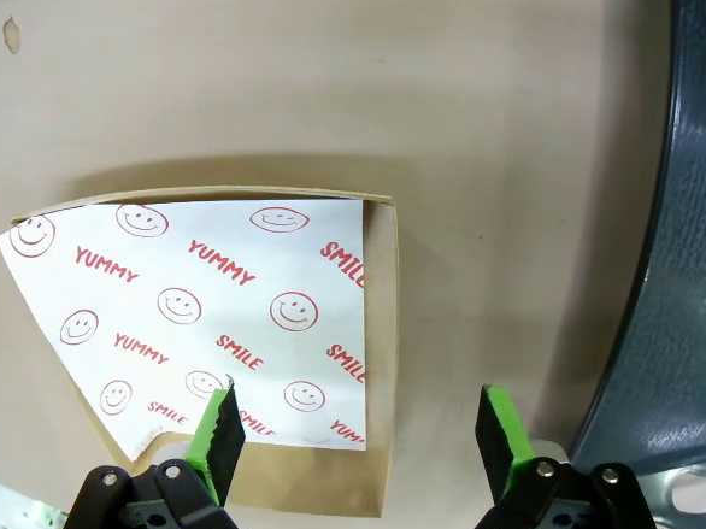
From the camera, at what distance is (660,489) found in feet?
0.614

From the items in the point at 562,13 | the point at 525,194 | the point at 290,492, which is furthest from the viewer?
the point at 290,492

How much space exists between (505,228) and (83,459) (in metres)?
0.286

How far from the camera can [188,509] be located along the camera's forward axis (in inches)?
2.99

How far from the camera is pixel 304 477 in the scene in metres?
0.188

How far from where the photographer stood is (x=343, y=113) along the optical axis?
0.130 meters

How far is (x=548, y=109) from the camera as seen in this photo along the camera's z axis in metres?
0.122

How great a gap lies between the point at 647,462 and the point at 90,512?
251mm

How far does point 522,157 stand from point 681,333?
10.6 centimetres

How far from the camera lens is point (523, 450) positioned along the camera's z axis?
0.317 ft

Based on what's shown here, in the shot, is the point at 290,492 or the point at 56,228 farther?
the point at 290,492

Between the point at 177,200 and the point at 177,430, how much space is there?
130mm

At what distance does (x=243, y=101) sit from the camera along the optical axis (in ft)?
0.426

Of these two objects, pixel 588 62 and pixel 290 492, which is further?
pixel 290 492

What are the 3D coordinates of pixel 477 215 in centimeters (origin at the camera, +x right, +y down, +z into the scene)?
(4.1, -1.6, 14.1)

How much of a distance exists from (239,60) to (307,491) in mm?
179

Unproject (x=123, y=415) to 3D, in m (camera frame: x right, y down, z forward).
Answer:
(-0.105, 0.068, 0.173)

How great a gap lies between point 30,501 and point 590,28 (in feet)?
2.482

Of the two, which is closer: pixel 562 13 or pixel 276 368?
pixel 562 13

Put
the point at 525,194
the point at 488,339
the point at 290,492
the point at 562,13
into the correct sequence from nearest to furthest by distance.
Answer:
the point at 562,13, the point at 525,194, the point at 488,339, the point at 290,492

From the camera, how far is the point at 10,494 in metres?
0.423

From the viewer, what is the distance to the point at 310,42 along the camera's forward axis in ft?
0.395

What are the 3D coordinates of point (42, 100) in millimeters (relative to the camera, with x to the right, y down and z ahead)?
(-119, -64, 131)
